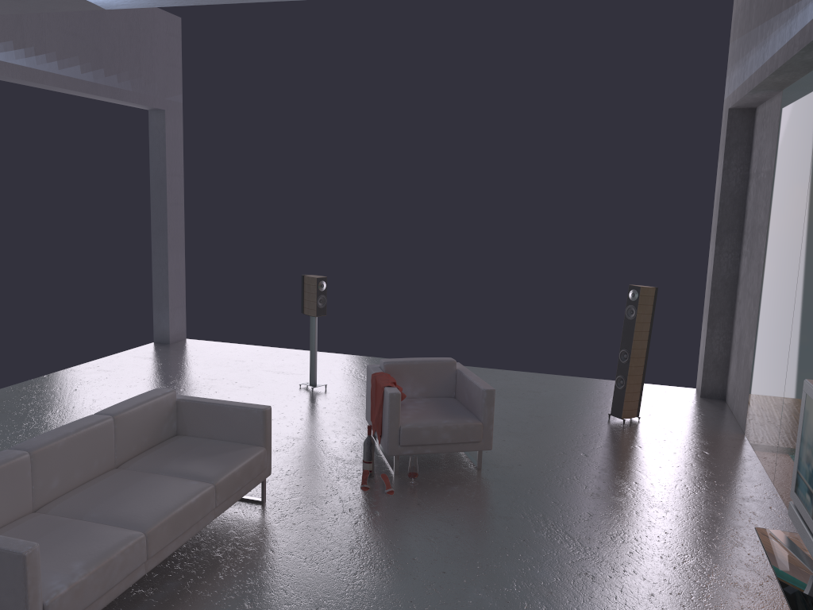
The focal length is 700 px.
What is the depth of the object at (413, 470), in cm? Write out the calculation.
Edge pixels: (413, 456), (413, 485)
True size ≈ 23.6 cm
Size in pixels = 485 − 456 = 29 px
Distance = focal length × true size ÷ size in pixels = 700 × 23.6 ÷ 29 = 569.7 cm
